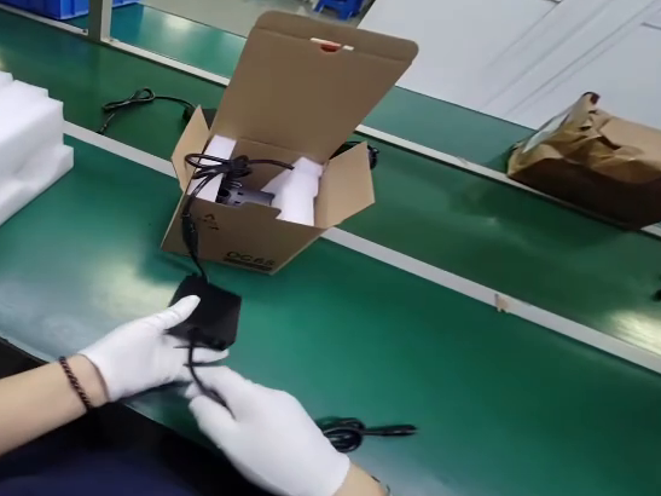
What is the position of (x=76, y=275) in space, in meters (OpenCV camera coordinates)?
(-0.375, 0.062, 0.497)

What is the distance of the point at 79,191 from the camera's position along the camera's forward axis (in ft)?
1.678

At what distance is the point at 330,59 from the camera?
1.275 ft

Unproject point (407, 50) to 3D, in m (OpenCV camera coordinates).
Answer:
(0.065, -0.236, 0.392)

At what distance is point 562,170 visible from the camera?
3.304 feet

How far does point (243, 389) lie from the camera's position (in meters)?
0.300

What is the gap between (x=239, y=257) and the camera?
18.89 inches

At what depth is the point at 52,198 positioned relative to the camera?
48.9cm

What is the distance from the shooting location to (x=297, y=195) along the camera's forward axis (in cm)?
44.7

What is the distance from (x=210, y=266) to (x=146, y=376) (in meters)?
0.220

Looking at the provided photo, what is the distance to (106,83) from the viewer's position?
839 mm

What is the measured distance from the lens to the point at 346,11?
3935 millimetres

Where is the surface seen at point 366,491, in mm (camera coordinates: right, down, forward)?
(19, 209, 287)
